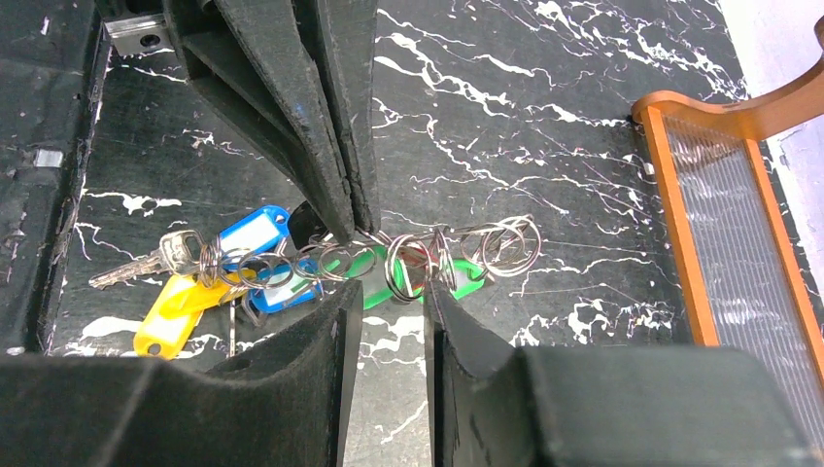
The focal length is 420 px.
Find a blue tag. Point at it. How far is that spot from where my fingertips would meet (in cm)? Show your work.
Where the fingertips would meet: pixel (390, 287), depth ≈ 14.9 cm
Blue tag: pixel (258, 233), depth ≈ 22.5 cm
Forward = object depth - fingertip depth = 22.5 - 14.9 = 7.6 cm
Right of the fingertips ≈ -7.4 cm
Down from the fingertips ≈ -2.0 cm
Distance = √(forward² + right² + down²) = √(7.6² + (-7.4)² + (-2.0)²) = 10.8 cm
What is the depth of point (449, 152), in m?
0.32
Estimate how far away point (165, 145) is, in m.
0.23
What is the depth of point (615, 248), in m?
0.36
